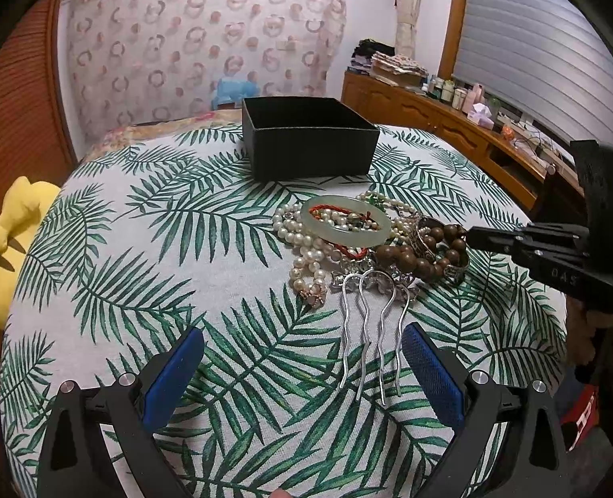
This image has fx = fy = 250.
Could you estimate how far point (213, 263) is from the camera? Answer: roughly 6.5 inches
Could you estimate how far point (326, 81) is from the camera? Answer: roughly 73.2 inches
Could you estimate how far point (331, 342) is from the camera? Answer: roughly 5.4 inches
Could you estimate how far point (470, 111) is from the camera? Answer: roughly 39.4 inches
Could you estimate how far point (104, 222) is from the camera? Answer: roughly 7.0 inches
